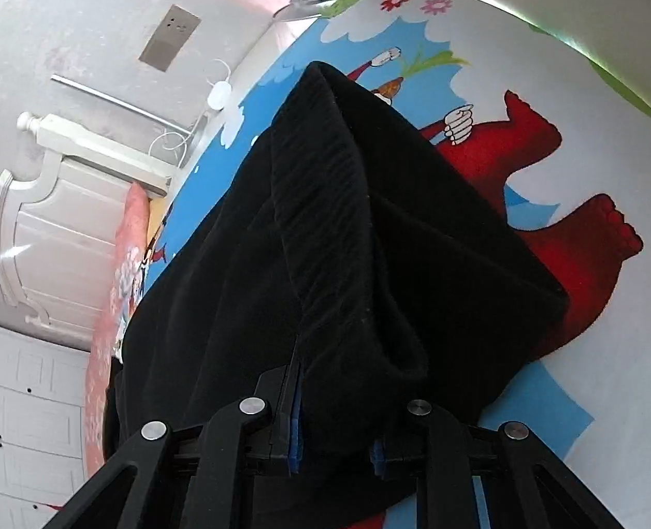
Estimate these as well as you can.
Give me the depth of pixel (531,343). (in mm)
88
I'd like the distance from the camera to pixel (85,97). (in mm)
596
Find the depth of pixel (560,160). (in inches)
3.7
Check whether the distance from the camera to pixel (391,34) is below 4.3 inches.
No
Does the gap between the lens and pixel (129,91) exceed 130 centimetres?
No
